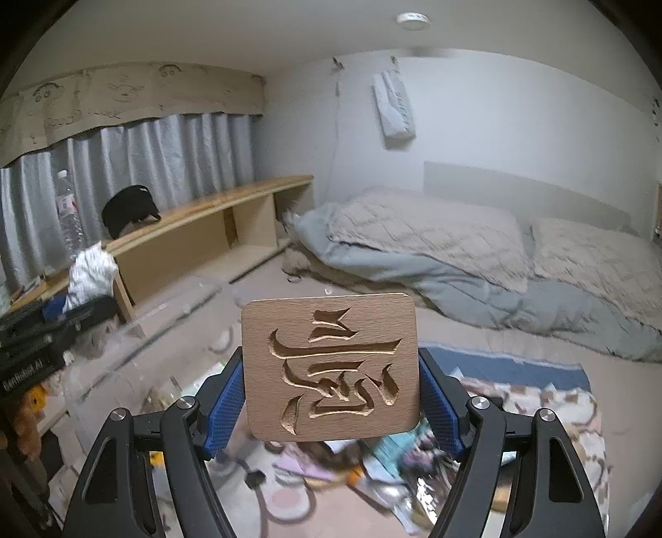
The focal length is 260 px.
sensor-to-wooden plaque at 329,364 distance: 98 mm.
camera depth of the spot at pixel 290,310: 102 mm.
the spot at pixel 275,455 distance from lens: 358 mm.
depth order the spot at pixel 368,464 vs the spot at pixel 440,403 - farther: The spot at pixel 368,464.
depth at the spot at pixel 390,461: 290 mm.
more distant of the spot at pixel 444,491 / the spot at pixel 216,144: The spot at pixel 216,144.
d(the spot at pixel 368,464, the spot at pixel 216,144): 1267 mm.
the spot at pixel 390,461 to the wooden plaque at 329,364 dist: 300 mm.
